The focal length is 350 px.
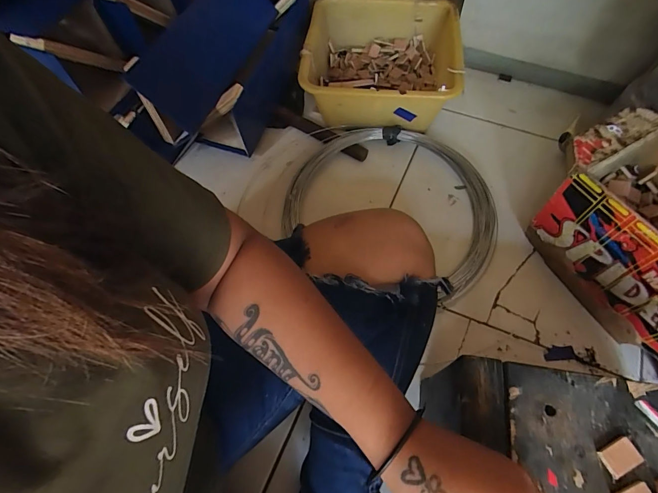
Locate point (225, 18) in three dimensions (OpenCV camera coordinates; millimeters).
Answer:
(-197, -438, 680)

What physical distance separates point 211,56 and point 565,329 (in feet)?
2.444

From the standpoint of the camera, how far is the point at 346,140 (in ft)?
2.112

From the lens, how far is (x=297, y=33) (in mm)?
697

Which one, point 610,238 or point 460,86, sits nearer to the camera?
point 610,238

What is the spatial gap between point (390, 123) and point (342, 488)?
557mm

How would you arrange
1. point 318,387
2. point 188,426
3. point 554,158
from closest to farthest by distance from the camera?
point 188,426 < point 318,387 < point 554,158

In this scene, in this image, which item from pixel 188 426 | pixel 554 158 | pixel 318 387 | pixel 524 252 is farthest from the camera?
pixel 554 158

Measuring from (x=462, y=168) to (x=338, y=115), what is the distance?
9.81 inches

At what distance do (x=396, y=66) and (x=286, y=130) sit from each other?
0.250 meters

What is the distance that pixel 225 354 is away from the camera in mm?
364

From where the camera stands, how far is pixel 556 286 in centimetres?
52.6

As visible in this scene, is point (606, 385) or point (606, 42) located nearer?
point (606, 385)

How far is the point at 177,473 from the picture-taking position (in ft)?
0.624

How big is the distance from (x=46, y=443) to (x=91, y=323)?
0.149 ft

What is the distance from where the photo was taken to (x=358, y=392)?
24.3cm

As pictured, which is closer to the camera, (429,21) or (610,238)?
(610,238)

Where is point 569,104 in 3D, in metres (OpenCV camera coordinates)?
(0.469, -0.277, 0.658)

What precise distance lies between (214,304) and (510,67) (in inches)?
29.24

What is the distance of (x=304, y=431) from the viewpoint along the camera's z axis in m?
0.463

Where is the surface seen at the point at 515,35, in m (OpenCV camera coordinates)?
(0.355, -0.400, 0.641)

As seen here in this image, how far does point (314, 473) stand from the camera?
38.9cm

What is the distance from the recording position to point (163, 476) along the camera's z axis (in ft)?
0.591
